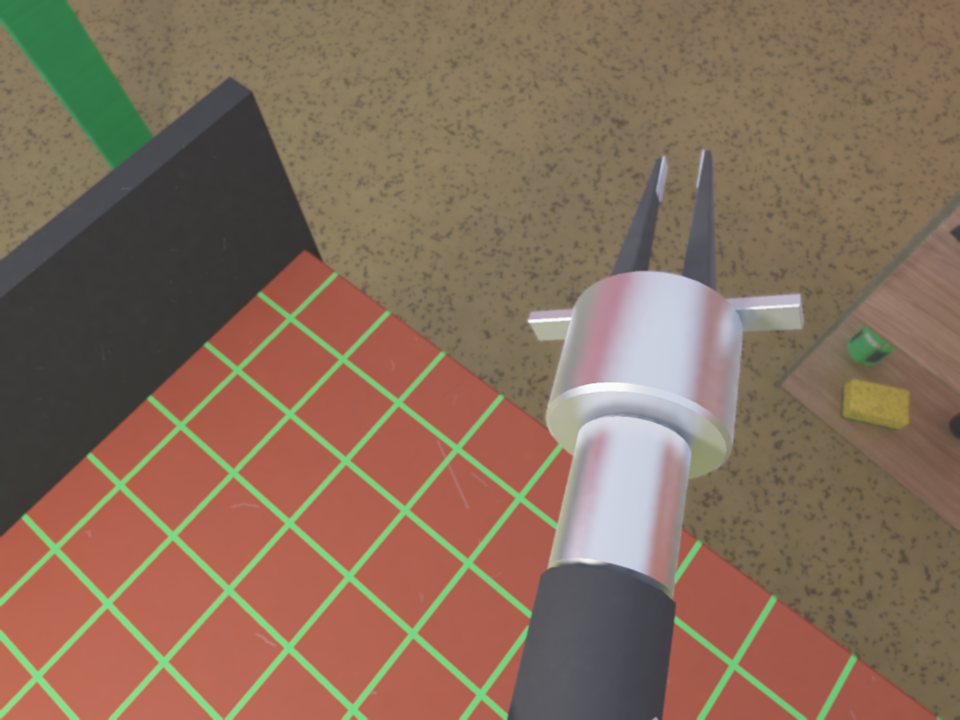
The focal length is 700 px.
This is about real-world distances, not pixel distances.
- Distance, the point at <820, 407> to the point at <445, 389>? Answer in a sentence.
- Measured in 3D, the distance from the point at <820, 407> to the point at <445, 389> is 38.3 in.
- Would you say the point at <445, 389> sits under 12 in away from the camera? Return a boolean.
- false
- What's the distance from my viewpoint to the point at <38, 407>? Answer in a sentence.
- The point at <38, 407> lies at roughly 17.2 in from the camera.
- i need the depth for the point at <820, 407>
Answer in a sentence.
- By my estimate, the point at <820, 407> is 49.2 in from the camera.
